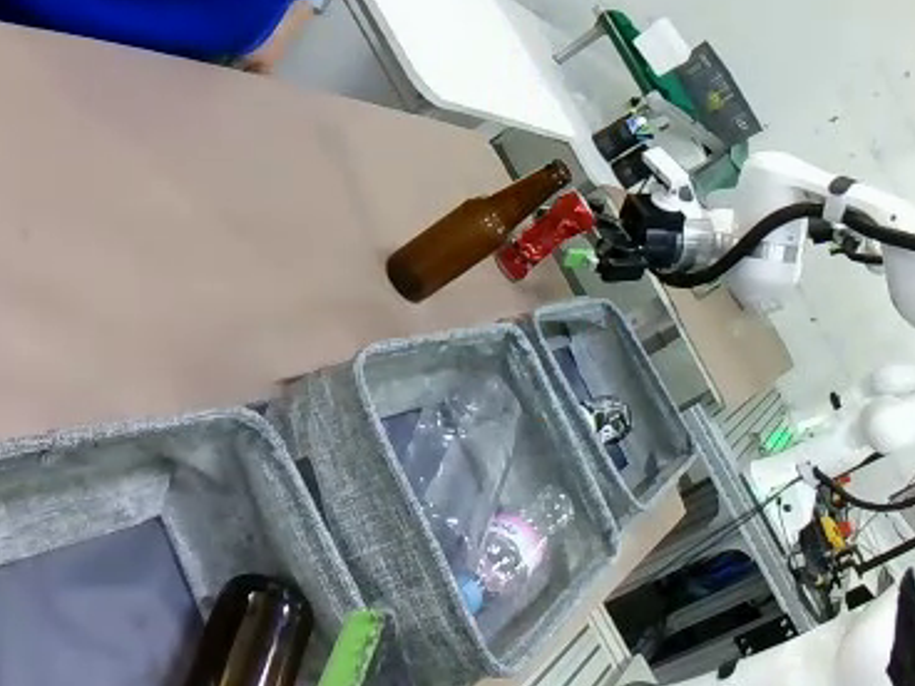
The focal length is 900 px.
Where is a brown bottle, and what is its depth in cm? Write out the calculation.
Position in the image: (478, 227)
Endpoints: (393, 286), (565, 167)
Span in the image = √((565 - 393)² + (286 - 167)²) = 209 px
True span ≈ 19.4 cm
Depth = focal length × true span / span in the image = 900 × 19.4 / 209 = 83.5 cm
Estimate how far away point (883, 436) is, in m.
1.953
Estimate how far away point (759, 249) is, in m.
1.056
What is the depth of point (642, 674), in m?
1.156
